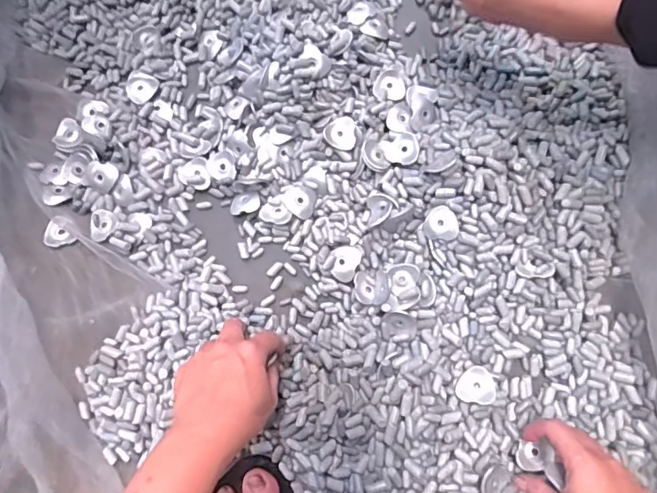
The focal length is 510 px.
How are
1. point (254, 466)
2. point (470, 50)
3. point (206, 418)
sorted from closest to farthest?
point (206, 418) < point (254, 466) < point (470, 50)

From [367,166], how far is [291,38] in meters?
0.165

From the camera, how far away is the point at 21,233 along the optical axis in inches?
21.49

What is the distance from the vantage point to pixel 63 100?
23.66 inches

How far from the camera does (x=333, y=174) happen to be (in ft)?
1.823

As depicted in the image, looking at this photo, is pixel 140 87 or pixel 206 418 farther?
pixel 140 87

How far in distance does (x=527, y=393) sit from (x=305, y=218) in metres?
0.281

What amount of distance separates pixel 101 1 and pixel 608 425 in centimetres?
71.5

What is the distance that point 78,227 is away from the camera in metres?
0.565

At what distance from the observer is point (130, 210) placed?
56.5cm

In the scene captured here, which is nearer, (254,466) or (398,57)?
(254,466)

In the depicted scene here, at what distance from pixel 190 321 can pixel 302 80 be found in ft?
0.913

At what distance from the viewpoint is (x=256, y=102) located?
55.8 cm

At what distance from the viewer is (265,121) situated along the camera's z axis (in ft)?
1.827

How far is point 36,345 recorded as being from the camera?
495 mm

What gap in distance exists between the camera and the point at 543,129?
521mm

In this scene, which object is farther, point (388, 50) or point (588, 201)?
point (388, 50)

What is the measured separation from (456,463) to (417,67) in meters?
0.424

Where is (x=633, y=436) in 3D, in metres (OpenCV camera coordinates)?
(0.278, 0.173, 0.464)

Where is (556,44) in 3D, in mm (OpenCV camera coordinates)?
(257, -227, 572)

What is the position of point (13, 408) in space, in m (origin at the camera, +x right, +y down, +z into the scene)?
(-0.290, 0.149, 0.467)

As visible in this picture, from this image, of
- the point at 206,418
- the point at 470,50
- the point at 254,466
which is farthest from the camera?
the point at 470,50

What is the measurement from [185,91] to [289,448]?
41.7cm
